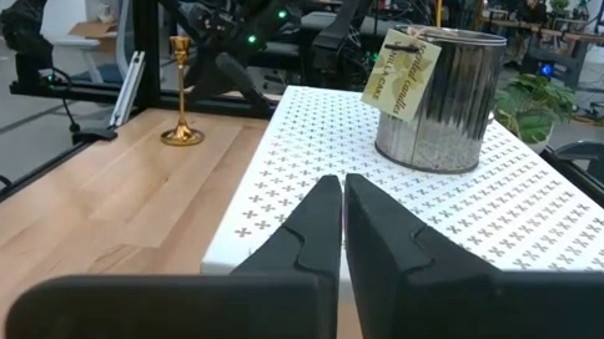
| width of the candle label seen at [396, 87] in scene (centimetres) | 3.5 |
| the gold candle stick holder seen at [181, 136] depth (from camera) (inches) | 25.4 |
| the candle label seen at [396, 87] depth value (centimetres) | 25.6 |
